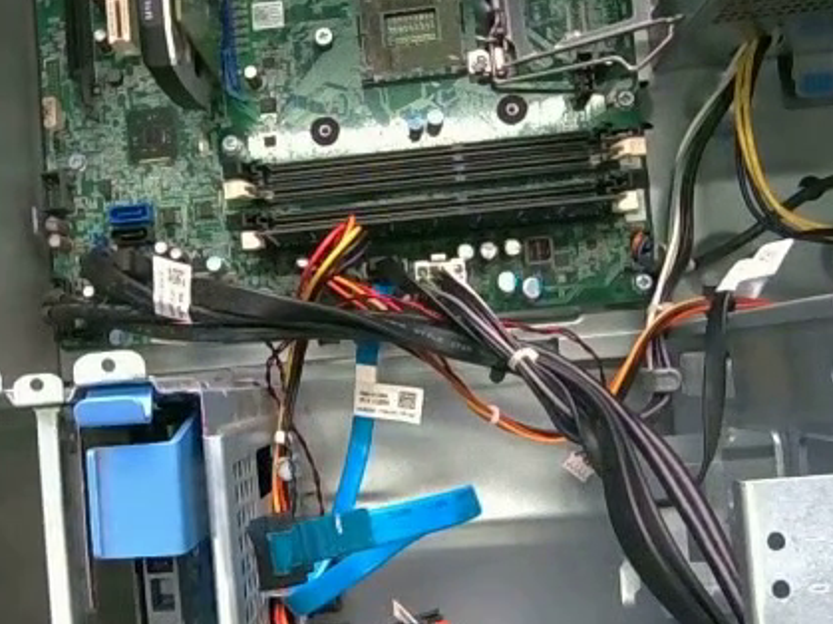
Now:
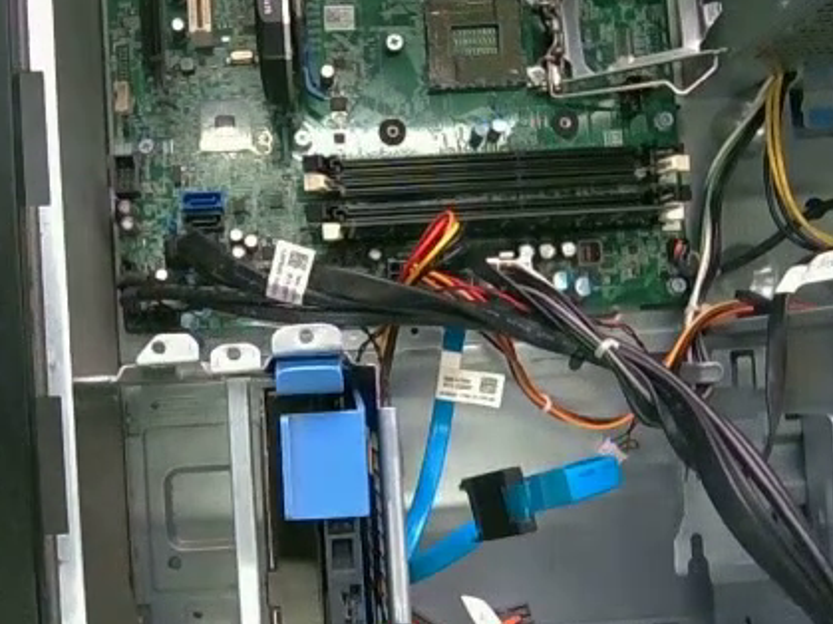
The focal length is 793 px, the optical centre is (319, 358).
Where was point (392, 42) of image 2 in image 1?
[321, 36]
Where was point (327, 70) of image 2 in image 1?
[249, 71]
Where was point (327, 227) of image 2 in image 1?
[246, 236]
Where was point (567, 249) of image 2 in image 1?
[511, 247]
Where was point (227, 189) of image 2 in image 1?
[156, 201]
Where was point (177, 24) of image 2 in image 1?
[99, 35]
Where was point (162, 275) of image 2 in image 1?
[88, 291]
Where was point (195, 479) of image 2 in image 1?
hidden
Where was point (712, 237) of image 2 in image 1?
[682, 227]
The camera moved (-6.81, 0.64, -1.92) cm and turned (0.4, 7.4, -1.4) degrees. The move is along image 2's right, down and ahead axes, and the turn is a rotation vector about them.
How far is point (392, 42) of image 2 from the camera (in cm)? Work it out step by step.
Match in image 1: (321, 36)
Lens distortion: small
Without the rotation = (321, 36) rotated by (-0.4, -7.4, 1.4) degrees = (226, 39)
Shift in x = 226 − 392 = -166 px
Pixels from centre = 226 − 319 = -93 px
Depth = (focal length × move right − pixels from centre × move ahead) / shift = (793 × (-6.81) − (-93) × (-1.92)) / (-166) = (-5400.33 − 178.56) / (-166) = -5578.89 / (-166) = 33.6 cm
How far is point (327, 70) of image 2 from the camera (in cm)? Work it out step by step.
Match in image 1: (249, 71)
Lens distortion: small
Without the rotation = (249, 71) rotated by (-0.4, -7.4, 1.4) degrees = (151, 69)
Shift in x = 151 − 327 = -176 px
Pixels from centre = 151 − 319 = -168 px
Depth = (focal length × move right − pixels from centre × move ahead) / shift = (793 × (-6.81) − (-168) × (-1.92)) / (-176) = (-5400.33 − 322.56) / (-176) = -5722.89 / (-176) = 32.5 cm
